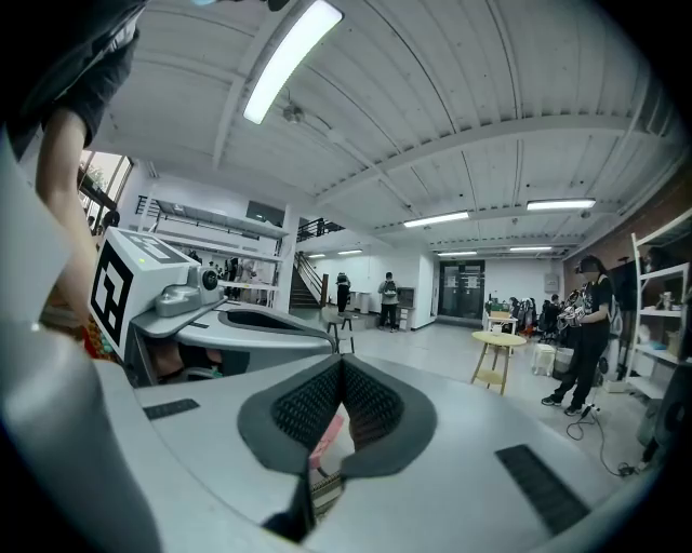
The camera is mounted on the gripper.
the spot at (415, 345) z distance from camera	327.6 centimetres
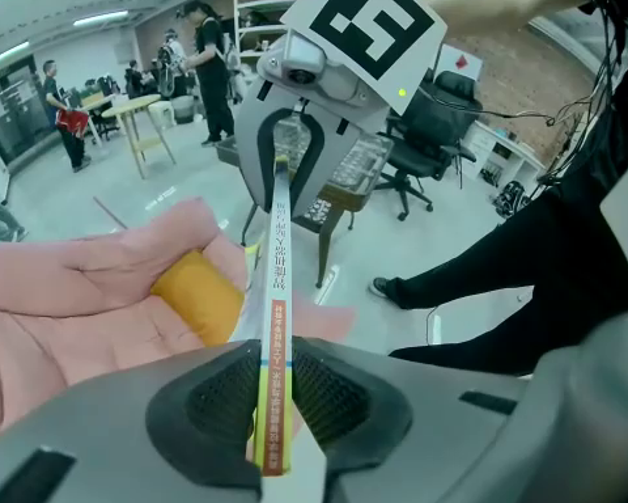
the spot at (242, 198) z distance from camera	152.4 centimetres
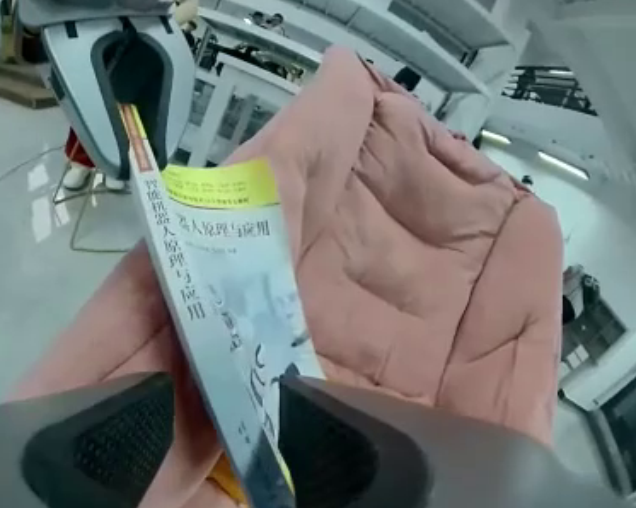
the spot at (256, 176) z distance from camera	23.8 centimetres
